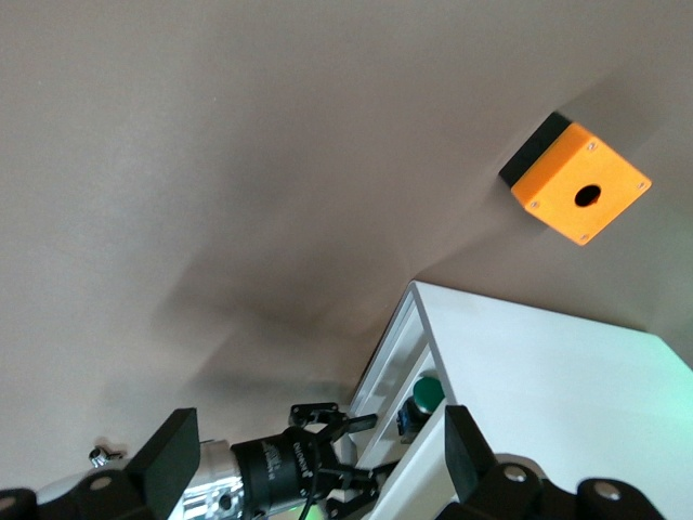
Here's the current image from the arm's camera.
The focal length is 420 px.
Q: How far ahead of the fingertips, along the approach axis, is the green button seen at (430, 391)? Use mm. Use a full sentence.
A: In the gripper's forward direction, the gap from the tips to the green button seen at (430, 391) measures 250 mm.
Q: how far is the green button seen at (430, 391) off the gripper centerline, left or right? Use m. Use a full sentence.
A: Lining my fingers up with the green button seen at (430, 391) takes a sideways move of 0.096 m to the right.
